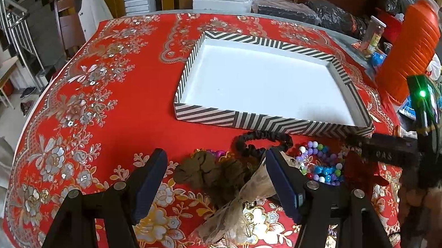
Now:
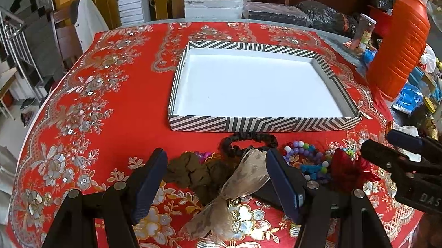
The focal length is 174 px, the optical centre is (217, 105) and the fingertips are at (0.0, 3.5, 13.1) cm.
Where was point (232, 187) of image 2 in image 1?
[250, 190]
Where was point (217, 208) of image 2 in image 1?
[232, 211]
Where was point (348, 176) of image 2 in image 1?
[358, 178]
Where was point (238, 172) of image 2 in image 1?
[258, 174]
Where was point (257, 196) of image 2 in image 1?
[273, 198]
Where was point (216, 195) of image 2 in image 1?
[232, 198]
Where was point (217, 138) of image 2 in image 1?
[229, 134]
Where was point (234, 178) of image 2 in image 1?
[253, 180]
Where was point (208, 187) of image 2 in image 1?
[222, 189]
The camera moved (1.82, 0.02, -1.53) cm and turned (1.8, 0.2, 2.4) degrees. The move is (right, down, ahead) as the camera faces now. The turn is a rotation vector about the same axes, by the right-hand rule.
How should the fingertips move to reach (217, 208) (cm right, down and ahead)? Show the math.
In image 1: (232, 211)
Lens distortion: too large to triangulate
Depth by eye ≈ 15.3 cm
Right of the camera ≈ 0.0 cm
Down from the camera ≈ 10.4 cm
From the fingertips = (right, down, depth) - fingertips = (0.0, 10.4, 15.3) - (0.0, 3.5, 13.1) = (0.0, 6.9, 2.2) cm
Is that point where the fingertips would close? no
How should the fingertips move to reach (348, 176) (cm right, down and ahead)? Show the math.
In image 1: (358, 178)
Lens distortion: too large to triangulate
Depth by eye ≈ 17.3 cm
Right of the camera ≈ 18.0 cm
Down from the camera ≈ 9.7 cm
From the fingertips = (right, down, depth) - fingertips = (18.0, 9.7, 17.3) - (0.0, 3.5, 13.1) = (18.0, 6.2, 4.2) cm
Is that point where the fingertips would close? no
